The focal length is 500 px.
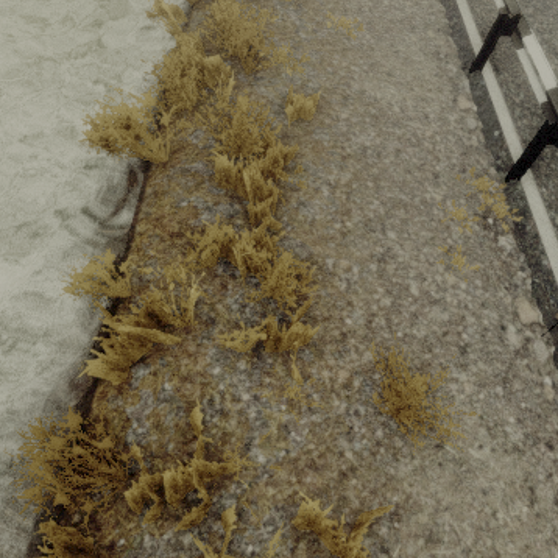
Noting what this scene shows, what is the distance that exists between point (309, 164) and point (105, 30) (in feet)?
10.9

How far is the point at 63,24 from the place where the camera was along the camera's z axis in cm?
616

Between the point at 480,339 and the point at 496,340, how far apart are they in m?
0.14

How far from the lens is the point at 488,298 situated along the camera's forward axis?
14.0 ft

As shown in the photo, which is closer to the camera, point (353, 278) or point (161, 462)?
point (161, 462)

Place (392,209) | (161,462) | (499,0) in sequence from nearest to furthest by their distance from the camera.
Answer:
(161,462) < (392,209) < (499,0)

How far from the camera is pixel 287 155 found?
4628 millimetres

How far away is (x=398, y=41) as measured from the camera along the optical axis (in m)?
6.38

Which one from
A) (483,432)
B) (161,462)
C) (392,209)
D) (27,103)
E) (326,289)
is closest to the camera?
(161,462)

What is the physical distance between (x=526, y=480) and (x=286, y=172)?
10.6 feet

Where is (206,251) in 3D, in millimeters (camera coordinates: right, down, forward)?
(-488, -211, 3663)

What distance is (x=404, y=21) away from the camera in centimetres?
671

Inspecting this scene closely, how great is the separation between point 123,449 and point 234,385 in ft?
2.46

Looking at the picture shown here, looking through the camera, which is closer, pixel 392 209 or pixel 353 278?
pixel 353 278

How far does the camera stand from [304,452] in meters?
3.39

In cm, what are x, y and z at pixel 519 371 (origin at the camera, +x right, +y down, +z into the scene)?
(198, 75, 392)

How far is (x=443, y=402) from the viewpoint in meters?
3.69

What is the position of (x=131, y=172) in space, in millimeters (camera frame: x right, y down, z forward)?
(-1328, -1014, 4811)

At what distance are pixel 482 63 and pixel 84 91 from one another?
15.7 feet

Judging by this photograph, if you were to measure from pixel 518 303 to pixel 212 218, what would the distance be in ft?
9.18

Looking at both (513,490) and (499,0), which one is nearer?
(513,490)

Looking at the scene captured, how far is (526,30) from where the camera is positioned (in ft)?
17.6

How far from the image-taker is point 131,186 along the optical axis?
15.4ft
